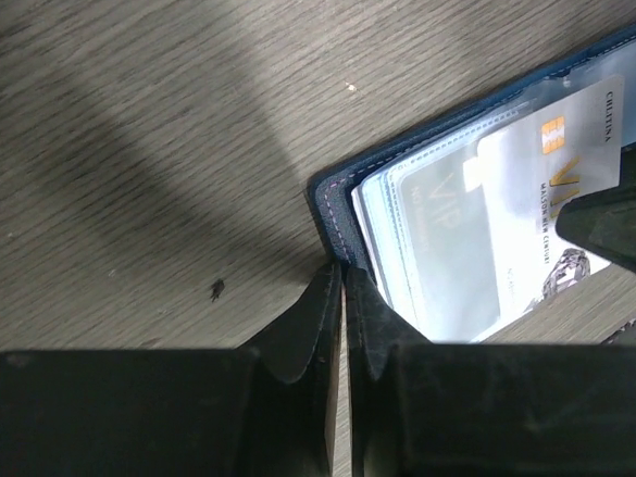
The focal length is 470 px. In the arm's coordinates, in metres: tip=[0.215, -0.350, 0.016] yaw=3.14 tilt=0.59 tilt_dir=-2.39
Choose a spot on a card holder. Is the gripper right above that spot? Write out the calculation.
Card holder: at (331, 186)
Where the gripper would land: (335, 270)
Gap right in the picture ≈ -0.002 m
Gap up in the picture ≈ 0.032 m
Picture right, in the arm's axes = (cos(yaw), sin(yaw)) = (cos(3.14), sin(3.14)) = (-1.000, 0.002)
Picture up, in the arm's axes = (-sin(yaw), cos(yaw)) = (-0.002, -1.000)
Move = gap right · picture right + gap up · picture up = -0.002 · (-1.000, 0.002) + 0.032 · (-0.002, -1.000) = (0.002, -0.032) m
Goal = tip + move = (0.215, -0.350) + (0.002, -0.032) = (0.217, -0.382) m
Length of the move = √(0.002² + (-0.032)²) = 0.032 m
Lined up (within 0.02 m)? 0.032 ≥ 0.02, so no
